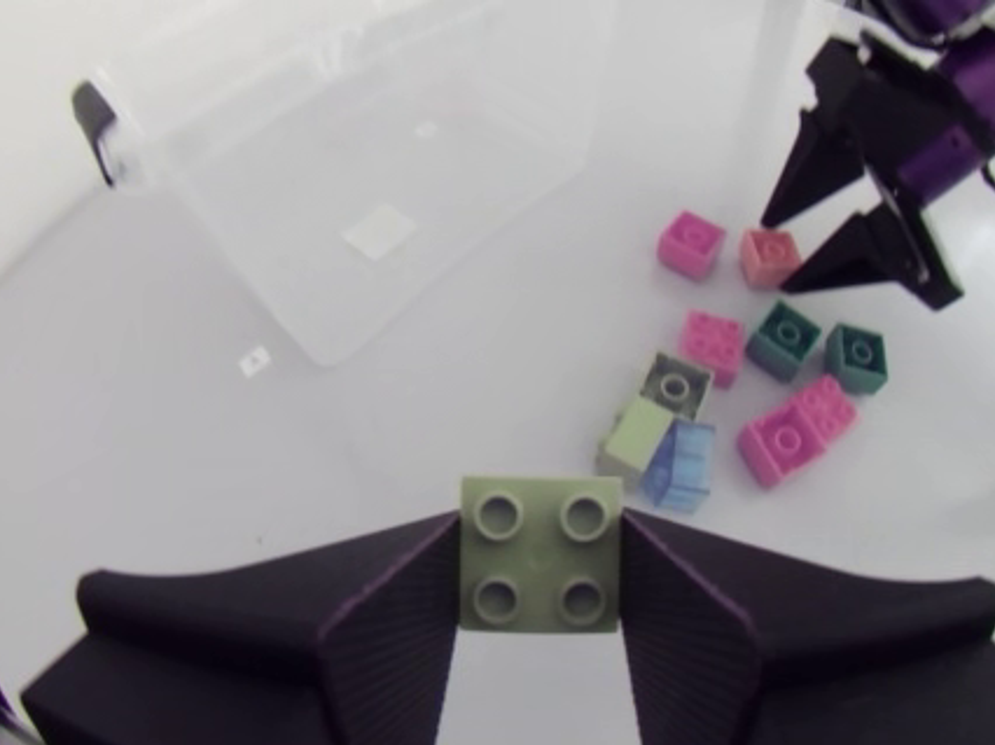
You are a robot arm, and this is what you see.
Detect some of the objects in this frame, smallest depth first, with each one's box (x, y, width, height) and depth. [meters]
- clear plastic bin: [91, 0, 526, 364]; 0.181 m
- light blue toy block: [642, 420, 73, 94]; 0.213 m
- pink toy block: [738, 402, 89, 86]; 0.236 m
- pink toy block: [792, 376, 65, 70]; 0.241 m
- pink toy block: [680, 311, 65, 77]; 0.260 m
- pink toy block: [740, 229, 61, 61]; 0.290 m
- pink toy block: [659, 210, 67, 70]; 0.296 m

